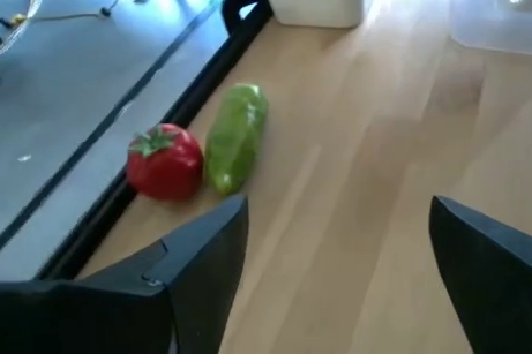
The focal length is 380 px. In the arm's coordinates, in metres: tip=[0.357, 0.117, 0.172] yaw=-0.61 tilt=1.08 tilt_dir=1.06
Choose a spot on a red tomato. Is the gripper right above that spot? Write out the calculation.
Red tomato: pixel (164, 157)
Spot straight below the gripper: below the image
Error right in the image ≈ -0.152 m
Error up in the image ≈ 0.145 m
Image right, in the arm's axes = (cos(yaw), sin(yaw)) = (cos(-0.61), sin(-0.61)) = (0.820, -0.573)
Image up, in the arm's axes = (-sin(yaw), cos(yaw)) = (0.573, 0.820)
Move = error right · image right + error up · image up = -0.152 · (0.820, -0.573) + 0.145 · (0.573, 0.820) = (-0.042, 0.206) m
New position = tip + move = (0.357, 0.117) + (-0.042, 0.206) = (0.315, 0.323) m
Distance to move = √((-0.042)² + 0.206²) = 0.210 m
Lined up (within 0.02 m)? 0.210 ≥ 0.02, so no
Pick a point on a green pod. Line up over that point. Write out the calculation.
Green pod: pixel (235, 133)
Spot straight below the gripper: below the image
Error right in the image ≈ -0.097 m
Error up in the image ≈ 0.177 m
Image right, in the arm's axes = (cos(yaw), sin(yaw)) = (cos(-0.61), sin(-0.61)) = (0.820, -0.573)
Image up, in the arm's axes = (-sin(yaw), cos(yaw)) = (0.573, 0.820)
Move = error right · image right + error up · image up = -0.097 · (0.820, -0.573) + 0.177 · (0.573, 0.820) = (0.022, 0.201) m
New position = tip + move = (0.357, 0.117) + (0.022, 0.201) = (0.379, 0.318) m
Distance to move = √(0.022² + 0.201²) = 0.202 m
Lined up before moving (within 0.02 m)? 0.202 ≥ 0.02, so no
